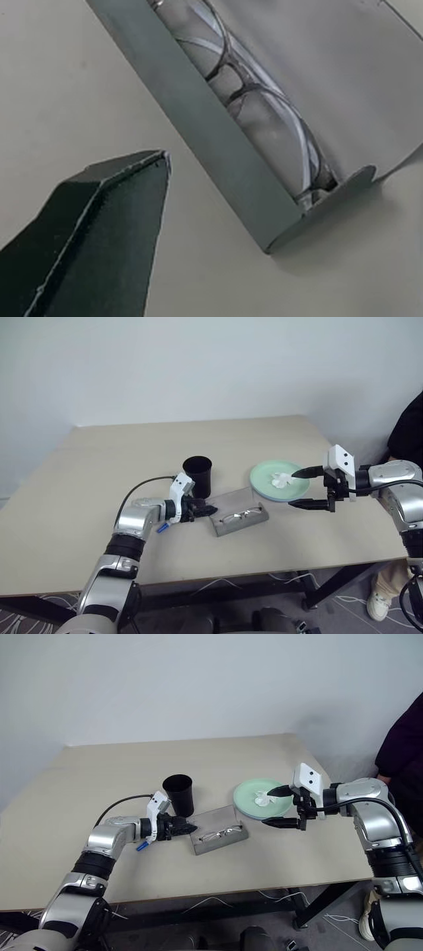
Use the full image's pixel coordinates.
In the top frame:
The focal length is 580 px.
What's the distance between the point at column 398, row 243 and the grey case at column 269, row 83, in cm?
approx. 9.3 cm
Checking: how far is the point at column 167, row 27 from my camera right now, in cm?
approx. 28.0 cm
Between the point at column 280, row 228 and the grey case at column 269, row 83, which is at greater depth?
the grey case at column 269, row 83
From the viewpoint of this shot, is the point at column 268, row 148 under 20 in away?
yes
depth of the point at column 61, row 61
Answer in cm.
approx. 27.7 cm
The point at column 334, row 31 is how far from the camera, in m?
approx. 0.275 m
